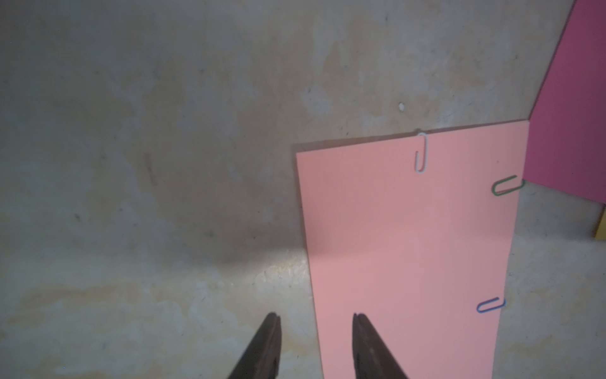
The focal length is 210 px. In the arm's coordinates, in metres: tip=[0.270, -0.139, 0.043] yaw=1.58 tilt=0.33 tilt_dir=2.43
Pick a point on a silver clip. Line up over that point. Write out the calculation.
Silver clip: pixel (421, 153)
Spot straight below the gripper: (299, 280)
Offset right in the image ≈ 0.072 m
Offset up in the image ≈ 0.068 m
Image right, in the arm's axes = (cos(yaw), sin(yaw)) = (cos(1.58), sin(1.58)) = (-0.009, 1.000)
Image up, in the arm's axes = (-sin(yaw), cos(yaw)) = (-1.000, -0.009)
Move = offset right × image right + offset up × image up = 0.072 × (-0.009, 1.000) + 0.068 × (-1.000, -0.009) = (-0.069, 0.071) m
New position = tip + move = (0.270, -0.139) + (-0.069, 0.071) = (0.201, -0.068) m
Distance to move = √((-0.069)² + 0.071²) = 0.099 m
Lined up before moving (within 0.02 m)? 0.099 ≥ 0.02, so no
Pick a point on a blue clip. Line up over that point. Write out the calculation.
Blue clip: pixel (491, 305)
Spot straight below the gripper: (299, 280)
Offset right in the image ≈ 0.149 m
Offset up in the image ≈ -0.039 m
Image right, in the arm's axes = (cos(yaw), sin(yaw)) = (cos(1.58), sin(1.58)) = (-0.009, 1.000)
Image up, in the arm's axes = (-sin(yaw), cos(yaw)) = (-1.000, -0.009)
Move = offset right × image right + offset up × image up = 0.149 × (-0.009, 1.000) + (-0.039) × (-1.000, -0.009) = (0.038, 0.149) m
New position = tip + move = (0.270, -0.139) + (0.038, 0.149) = (0.308, 0.010) m
Distance to move = √(0.038² + 0.149²) = 0.154 m
Lined up before moving (within 0.02 m)? 0.154 ≥ 0.02, so no
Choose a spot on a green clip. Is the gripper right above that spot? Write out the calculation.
Green clip: pixel (507, 186)
Spot straight below the gripper: (299, 280)
Offset right in the image ≈ 0.137 m
Offset up in the image ≈ 0.048 m
Image right, in the arm's axes = (cos(yaw), sin(yaw)) = (cos(1.58), sin(1.58)) = (-0.009, 1.000)
Image up, in the arm's axes = (-sin(yaw), cos(yaw)) = (-1.000, -0.009)
Move = offset right × image right + offset up × image up = 0.137 × (-0.009, 1.000) + 0.048 × (-1.000, -0.009) = (-0.049, 0.137) m
New position = tip + move = (0.270, -0.139) + (-0.049, 0.137) = (0.221, -0.002) m
Distance to move = √((-0.049)² + 0.137²) = 0.145 m
Lined up (within 0.02 m)? 0.145 ≥ 0.02, so no
